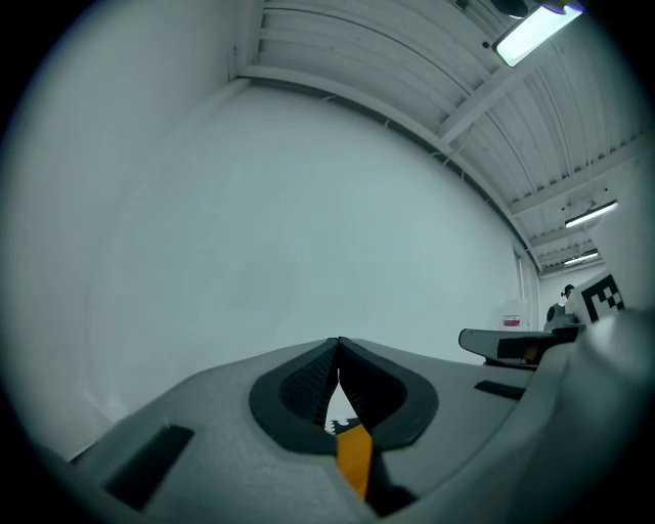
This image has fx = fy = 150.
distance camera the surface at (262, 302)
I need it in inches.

21.3 inches

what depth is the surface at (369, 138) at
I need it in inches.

38.1 inches

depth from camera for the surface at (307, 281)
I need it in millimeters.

608 millimeters

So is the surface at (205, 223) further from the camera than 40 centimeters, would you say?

yes

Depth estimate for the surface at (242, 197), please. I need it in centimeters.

60.7 centimeters

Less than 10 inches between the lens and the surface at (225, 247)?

no

